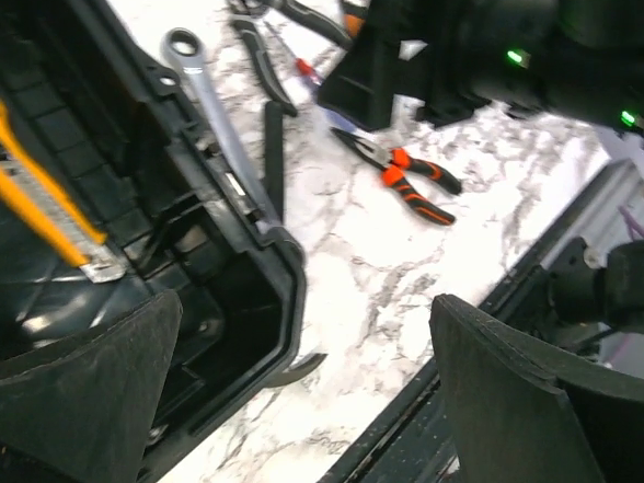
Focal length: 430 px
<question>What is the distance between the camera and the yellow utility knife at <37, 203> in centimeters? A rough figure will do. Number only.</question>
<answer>28</answer>
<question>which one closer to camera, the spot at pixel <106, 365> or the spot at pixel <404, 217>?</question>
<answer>spot at pixel <106, 365></answer>
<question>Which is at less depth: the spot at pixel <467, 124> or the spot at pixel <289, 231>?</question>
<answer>spot at pixel <289, 231></answer>
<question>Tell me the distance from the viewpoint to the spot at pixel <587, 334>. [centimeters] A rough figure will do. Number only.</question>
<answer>51</answer>
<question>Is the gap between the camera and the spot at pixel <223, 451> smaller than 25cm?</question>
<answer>No.</answer>
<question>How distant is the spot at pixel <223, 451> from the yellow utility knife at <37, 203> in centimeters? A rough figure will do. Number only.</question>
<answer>22</answer>
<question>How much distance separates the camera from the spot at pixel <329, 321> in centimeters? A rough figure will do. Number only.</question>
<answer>38</answer>
